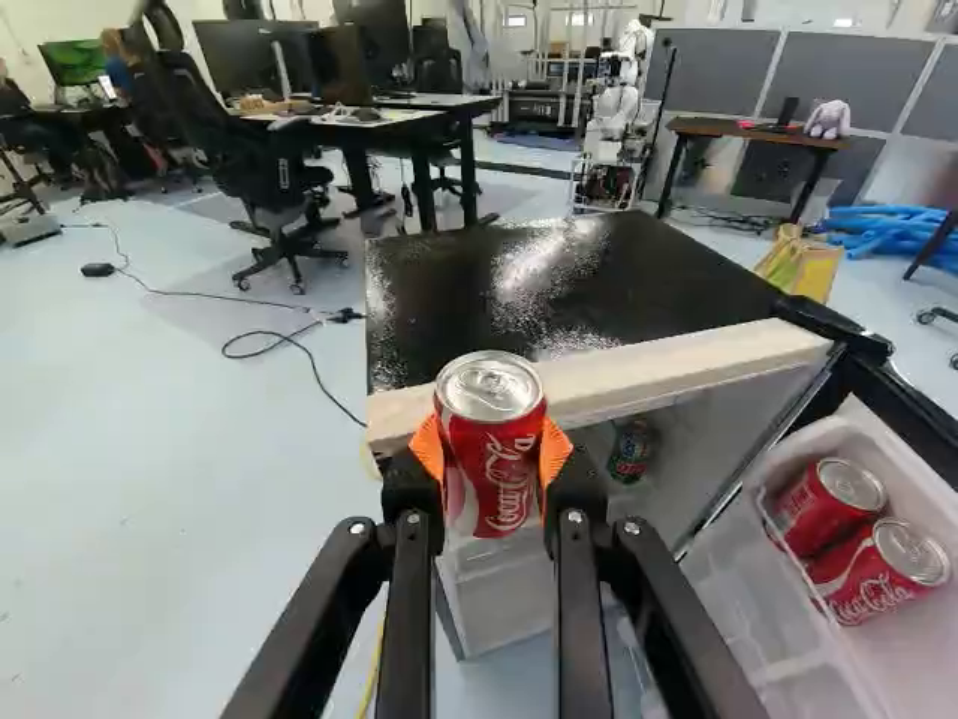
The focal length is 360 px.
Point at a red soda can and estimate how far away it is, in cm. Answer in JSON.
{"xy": [490, 483], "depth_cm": 18.6}
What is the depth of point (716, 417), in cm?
48.7
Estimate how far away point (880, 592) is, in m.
0.27
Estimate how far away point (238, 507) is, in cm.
104.4
